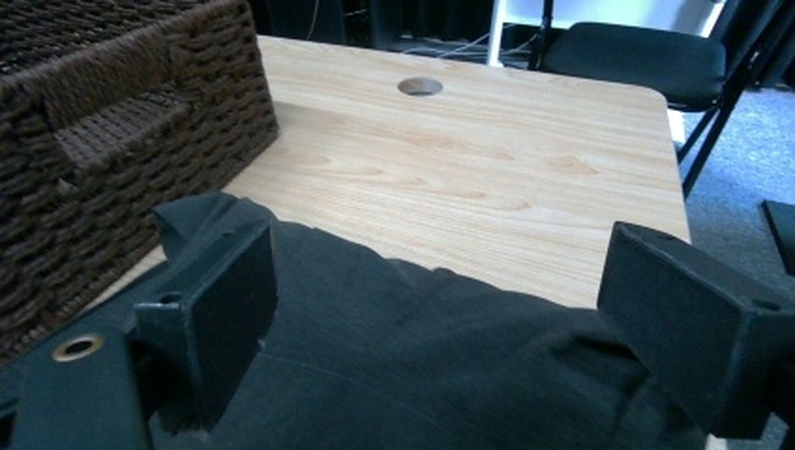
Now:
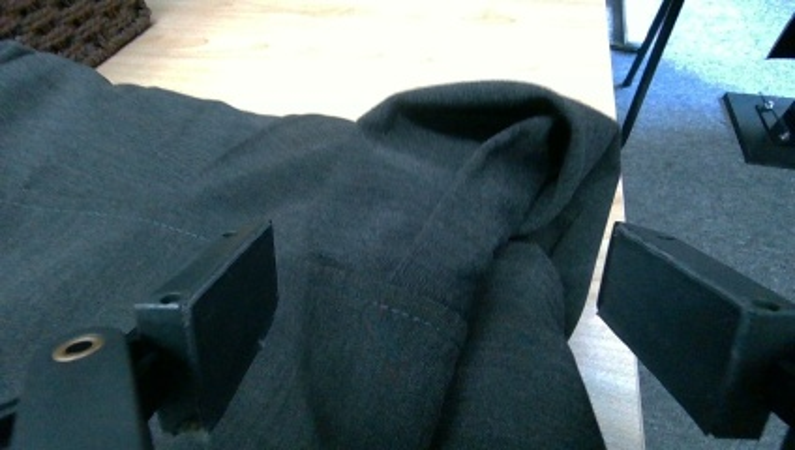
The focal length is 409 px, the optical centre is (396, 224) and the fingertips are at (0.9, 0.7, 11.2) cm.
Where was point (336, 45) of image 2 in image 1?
[440, 180]
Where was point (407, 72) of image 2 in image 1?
[503, 221]
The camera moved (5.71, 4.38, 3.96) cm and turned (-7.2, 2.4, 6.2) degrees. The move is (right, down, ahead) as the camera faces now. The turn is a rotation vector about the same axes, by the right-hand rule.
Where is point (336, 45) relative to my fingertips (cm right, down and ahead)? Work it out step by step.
Match in image 1: (440, 180)
Lens distortion: small
Corrected for the turn = (440, 180) rotated by (7.2, -2.4, -6.2) degrees = (416, 124)
Parallax in x = 416 - 336 = 80 px
Pixels from centre = 416 - 396 = 20 px
Depth = (focal length * move right - pixels from centre * move ahead) / parallax = (409 * 5.71 - 20 * 3.96) / 80 = (2335.39 - 79.2) / 80 = 2256.19 / 80 = 28.2 cm
Right of the camera = (x - centre x) * depth / focal length = (336 - 396) * 28.2 / 409 = -4.1 cm
Down from the camera = (y - centre y) * depth / focal length = (45 - 224) * 28.2 / 409 = -12.3 cm
Offset = (right, down, depth) - fingertips = (-4.1, -12.3, 28.2) - (0.9, 0.7, 11.2) = (-5.0, -13.0, 17.0) cm
If I closed now, would that point be between the fingertips? no
